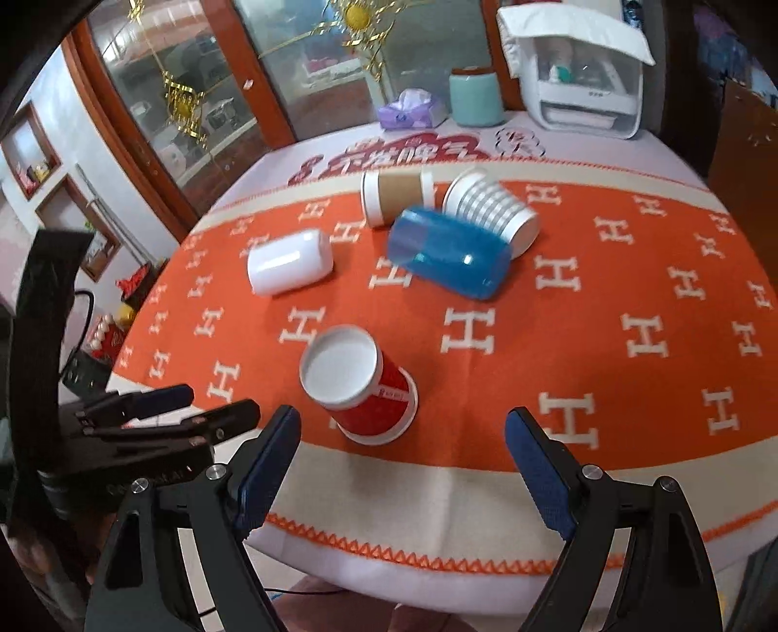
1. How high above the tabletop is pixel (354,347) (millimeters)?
It's 77 mm up.
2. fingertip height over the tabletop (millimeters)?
I'd estimate 103 mm.
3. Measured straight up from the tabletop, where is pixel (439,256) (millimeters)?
It's 47 mm up.
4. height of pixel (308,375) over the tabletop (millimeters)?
Its height is 74 mm.
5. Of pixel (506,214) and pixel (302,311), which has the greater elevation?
Pixel (506,214) is higher.
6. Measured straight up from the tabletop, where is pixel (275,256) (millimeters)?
Its height is 53 mm.
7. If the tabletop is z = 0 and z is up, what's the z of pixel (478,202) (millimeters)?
Its height is 57 mm.
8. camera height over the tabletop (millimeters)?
It's 229 mm up.
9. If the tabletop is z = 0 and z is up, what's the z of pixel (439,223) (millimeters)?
It's 59 mm up.
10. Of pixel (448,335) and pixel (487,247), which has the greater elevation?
It's pixel (487,247).
